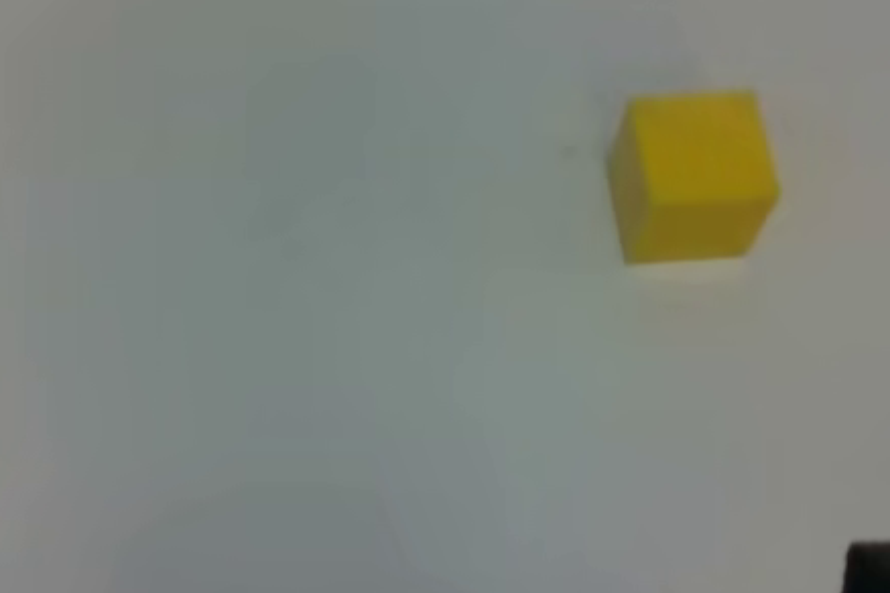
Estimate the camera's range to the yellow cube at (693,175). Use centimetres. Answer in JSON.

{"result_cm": 35.4}

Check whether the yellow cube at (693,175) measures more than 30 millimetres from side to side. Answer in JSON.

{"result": true}

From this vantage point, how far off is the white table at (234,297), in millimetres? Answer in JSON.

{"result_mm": 368}

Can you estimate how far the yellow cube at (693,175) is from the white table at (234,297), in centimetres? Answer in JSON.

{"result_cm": 13.9}

